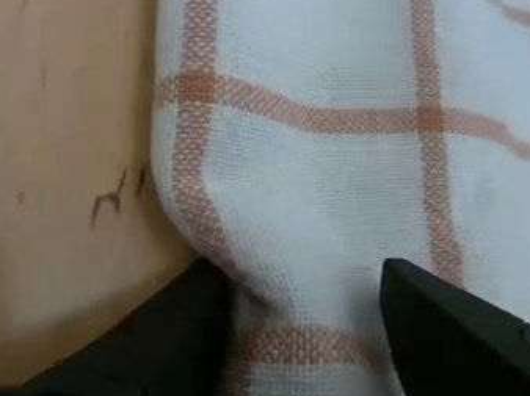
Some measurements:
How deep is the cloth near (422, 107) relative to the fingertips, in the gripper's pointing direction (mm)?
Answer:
Around 28 millimetres forward.
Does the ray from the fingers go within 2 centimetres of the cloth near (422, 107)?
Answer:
no
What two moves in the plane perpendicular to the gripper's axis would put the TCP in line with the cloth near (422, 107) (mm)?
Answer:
The gripper should go 29 millimetres right and 33 millimetres up.
